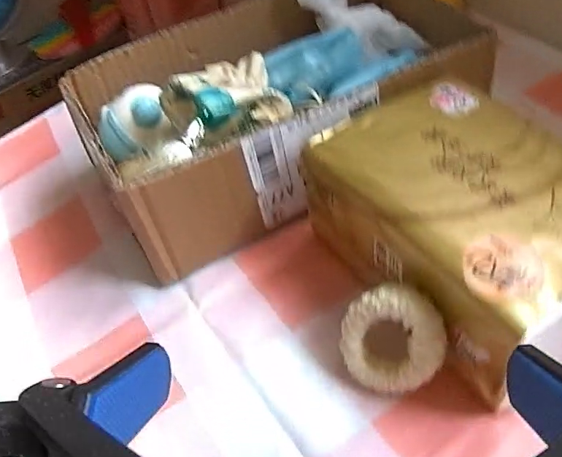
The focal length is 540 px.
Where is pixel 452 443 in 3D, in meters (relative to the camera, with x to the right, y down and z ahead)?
(0.065, 0.085, 0.194)

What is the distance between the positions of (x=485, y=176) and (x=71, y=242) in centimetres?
23.5

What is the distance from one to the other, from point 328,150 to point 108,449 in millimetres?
178

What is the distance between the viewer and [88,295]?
281 millimetres

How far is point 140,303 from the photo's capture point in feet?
0.888

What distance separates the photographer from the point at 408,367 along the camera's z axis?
204 millimetres

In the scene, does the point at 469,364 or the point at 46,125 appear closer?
the point at 469,364

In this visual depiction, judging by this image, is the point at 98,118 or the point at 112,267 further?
the point at 98,118

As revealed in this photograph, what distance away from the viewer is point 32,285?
0.293 metres

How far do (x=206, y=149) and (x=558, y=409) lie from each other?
0.644 feet

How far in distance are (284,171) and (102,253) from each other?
11.8 cm

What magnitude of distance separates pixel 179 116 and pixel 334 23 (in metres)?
0.143

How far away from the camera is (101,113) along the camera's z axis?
30.8 centimetres

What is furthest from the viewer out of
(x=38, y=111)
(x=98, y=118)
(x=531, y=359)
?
(x=38, y=111)

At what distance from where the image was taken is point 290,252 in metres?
0.277

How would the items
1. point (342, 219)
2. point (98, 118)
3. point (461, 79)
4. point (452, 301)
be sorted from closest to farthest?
point (452, 301)
point (342, 219)
point (461, 79)
point (98, 118)

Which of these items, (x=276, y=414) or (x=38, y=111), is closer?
(x=276, y=414)

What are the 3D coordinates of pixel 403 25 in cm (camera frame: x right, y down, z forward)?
(8.0, -13.8, 34.3)

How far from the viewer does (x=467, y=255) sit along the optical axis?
182 millimetres

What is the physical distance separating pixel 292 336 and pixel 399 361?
53 millimetres

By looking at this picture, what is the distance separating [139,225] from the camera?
240 millimetres

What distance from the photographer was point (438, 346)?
0.194m

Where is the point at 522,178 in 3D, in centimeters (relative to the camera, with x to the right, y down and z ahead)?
(9.6, -2.0, 20.3)
